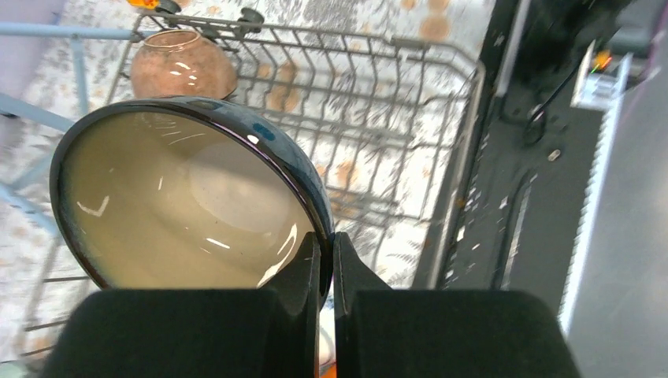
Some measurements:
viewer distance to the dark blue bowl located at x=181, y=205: 186 mm
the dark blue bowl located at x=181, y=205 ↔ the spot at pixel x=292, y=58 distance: 355 mm
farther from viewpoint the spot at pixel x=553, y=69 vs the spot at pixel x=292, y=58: The spot at pixel x=292, y=58
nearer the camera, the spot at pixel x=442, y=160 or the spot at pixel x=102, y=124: The spot at pixel x=102, y=124
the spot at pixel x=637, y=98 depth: 377 mm
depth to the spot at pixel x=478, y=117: 410 mm
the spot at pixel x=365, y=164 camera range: 430 mm
